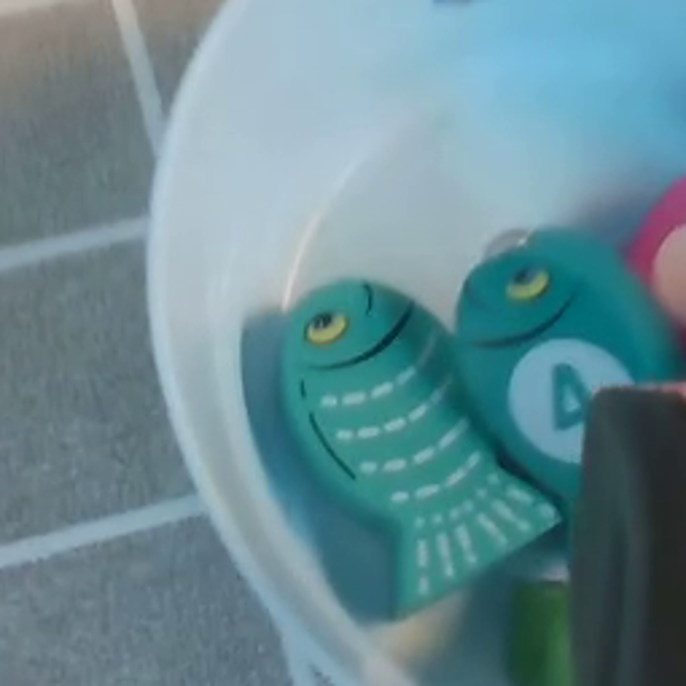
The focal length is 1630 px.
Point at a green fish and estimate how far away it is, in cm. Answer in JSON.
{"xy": [388, 437], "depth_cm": 19.6}
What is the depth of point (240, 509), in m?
0.167
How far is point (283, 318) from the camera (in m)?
0.213
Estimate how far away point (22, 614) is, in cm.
20.2
